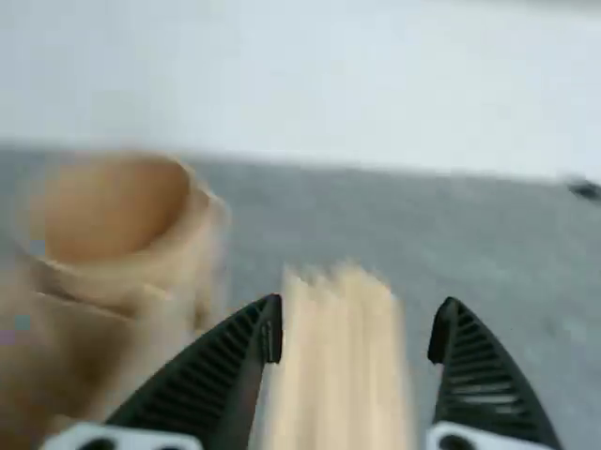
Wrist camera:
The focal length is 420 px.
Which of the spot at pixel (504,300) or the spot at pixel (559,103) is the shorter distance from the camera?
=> Closer: the spot at pixel (504,300)
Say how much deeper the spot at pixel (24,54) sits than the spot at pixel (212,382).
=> By about 0.315 meters.
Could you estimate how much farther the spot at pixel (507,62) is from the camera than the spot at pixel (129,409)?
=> About 0.333 meters.
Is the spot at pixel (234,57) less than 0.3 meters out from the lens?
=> Nope.
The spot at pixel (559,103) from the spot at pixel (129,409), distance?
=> Around 0.499 meters.
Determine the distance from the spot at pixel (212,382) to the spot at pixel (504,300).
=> Somewhere around 0.354 meters.
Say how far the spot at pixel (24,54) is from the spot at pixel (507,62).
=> It's about 0.466 meters.
